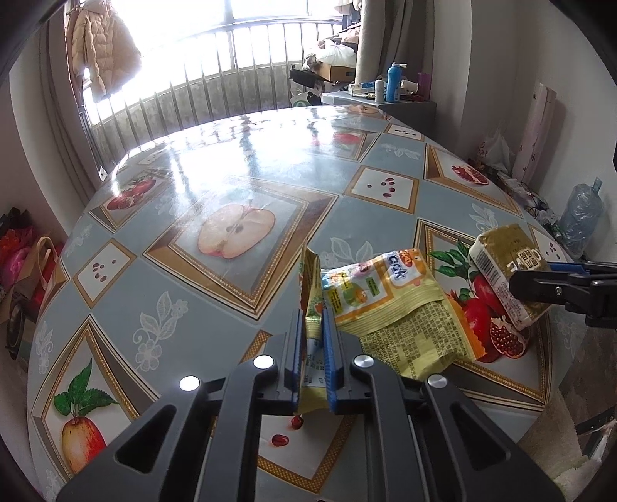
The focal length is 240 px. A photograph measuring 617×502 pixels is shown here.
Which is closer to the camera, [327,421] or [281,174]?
[327,421]

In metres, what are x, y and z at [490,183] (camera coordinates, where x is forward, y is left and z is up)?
(0.232, -0.240, 0.100)

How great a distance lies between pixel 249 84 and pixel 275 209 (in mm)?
2128

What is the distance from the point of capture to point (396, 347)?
0.346 feet

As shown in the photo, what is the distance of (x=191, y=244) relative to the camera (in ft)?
0.59

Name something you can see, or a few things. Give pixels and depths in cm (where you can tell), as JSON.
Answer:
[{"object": "pack", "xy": [501, 267], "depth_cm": 11.9}, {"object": "fruit-patterned table", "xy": [239, 162], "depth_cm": 27.3}, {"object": "large water bottle", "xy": [579, 220]}]

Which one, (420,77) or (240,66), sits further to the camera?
(240,66)

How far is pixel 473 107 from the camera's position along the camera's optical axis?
2.847ft

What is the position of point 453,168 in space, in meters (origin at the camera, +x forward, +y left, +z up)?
(0.251, -0.190, 0.119)

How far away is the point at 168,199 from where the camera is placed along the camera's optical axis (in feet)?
0.76

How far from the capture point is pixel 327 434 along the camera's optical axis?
9.0 cm

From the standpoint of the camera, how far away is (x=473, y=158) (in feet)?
3.59

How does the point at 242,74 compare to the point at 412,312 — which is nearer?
the point at 412,312

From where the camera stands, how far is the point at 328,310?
0.11 metres

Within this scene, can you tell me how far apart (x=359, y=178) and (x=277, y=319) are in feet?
0.55

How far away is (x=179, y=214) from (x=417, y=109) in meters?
1.16

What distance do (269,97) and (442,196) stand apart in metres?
2.18

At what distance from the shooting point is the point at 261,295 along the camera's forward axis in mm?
144
